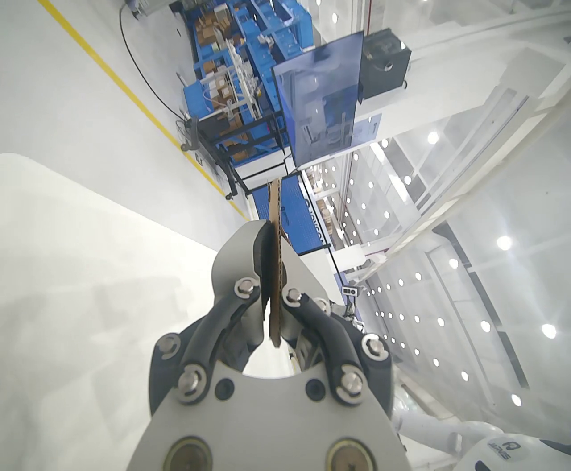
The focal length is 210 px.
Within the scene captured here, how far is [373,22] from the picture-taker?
155.92 inches

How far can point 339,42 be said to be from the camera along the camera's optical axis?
5.161 feet

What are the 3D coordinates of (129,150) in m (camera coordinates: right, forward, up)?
(-0.888, 1.284, 0.552)

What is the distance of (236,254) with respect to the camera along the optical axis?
106 mm

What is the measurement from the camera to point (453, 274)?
4565 mm

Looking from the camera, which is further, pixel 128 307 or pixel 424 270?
pixel 424 270

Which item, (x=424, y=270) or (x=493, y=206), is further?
(x=424, y=270)

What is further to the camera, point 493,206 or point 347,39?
point 493,206

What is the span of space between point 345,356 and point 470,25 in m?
4.853

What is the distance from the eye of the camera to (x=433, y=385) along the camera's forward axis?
566.7 cm

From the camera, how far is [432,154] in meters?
4.231

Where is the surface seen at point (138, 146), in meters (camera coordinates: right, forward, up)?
(-0.895, 1.380, 0.615)

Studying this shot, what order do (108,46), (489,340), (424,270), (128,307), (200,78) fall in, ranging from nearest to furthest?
(128,307) < (108,46) < (200,78) < (489,340) < (424,270)

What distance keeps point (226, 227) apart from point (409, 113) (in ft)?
10.638

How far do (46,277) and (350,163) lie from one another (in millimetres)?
6436

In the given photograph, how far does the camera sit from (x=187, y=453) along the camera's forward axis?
0.045m

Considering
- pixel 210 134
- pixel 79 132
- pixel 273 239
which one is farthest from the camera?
pixel 210 134

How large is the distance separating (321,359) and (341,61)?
2.318 m

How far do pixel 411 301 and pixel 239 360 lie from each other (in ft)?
24.455

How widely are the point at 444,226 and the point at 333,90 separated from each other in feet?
14.265

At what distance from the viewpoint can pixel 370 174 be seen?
5.712 m

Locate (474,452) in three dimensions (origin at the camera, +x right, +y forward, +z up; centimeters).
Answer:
(46.9, 42.0, -49.4)

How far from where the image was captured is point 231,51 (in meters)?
2.469
